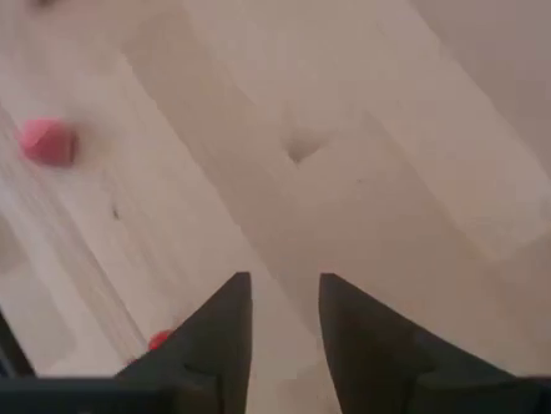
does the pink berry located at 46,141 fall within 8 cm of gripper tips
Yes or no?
no
